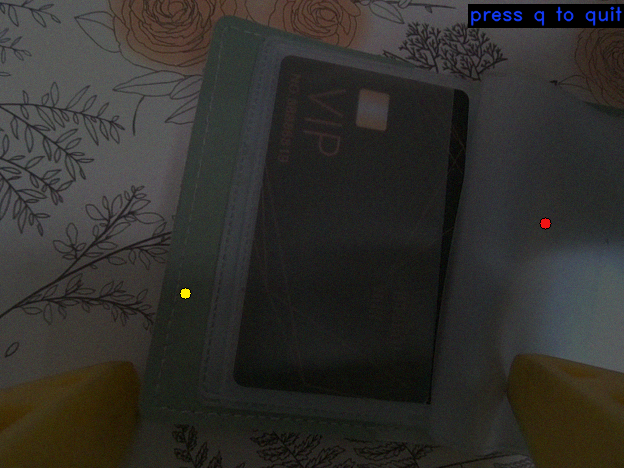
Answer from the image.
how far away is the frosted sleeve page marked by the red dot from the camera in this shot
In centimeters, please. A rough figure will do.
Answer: about 10 cm
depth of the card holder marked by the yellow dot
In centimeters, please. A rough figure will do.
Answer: about 9 cm
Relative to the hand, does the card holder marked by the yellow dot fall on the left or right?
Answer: left
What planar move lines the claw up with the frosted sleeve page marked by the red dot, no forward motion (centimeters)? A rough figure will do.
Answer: right by 6 cm; up by 3 cm
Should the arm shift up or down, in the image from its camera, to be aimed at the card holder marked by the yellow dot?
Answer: up
